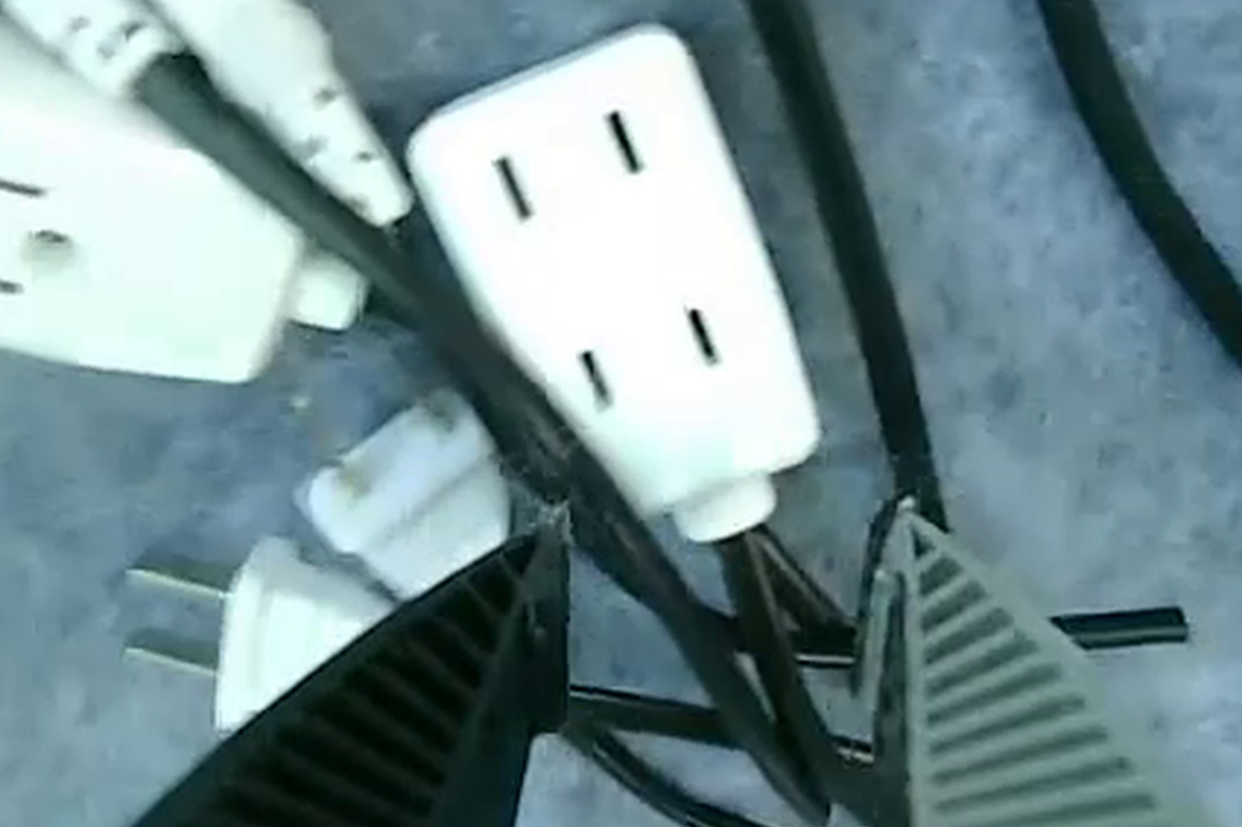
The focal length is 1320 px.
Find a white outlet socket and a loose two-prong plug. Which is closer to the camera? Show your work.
White outlet socket: at (609, 279), depth: about 13.2 cm
Loose two-prong plug: at (276, 620), depth: about 16.9 cm
Depths: 13.2 < 16.9
Closer: white outlet socket
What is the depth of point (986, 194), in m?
0.15
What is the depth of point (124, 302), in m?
0.13
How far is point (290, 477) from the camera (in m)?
0.17
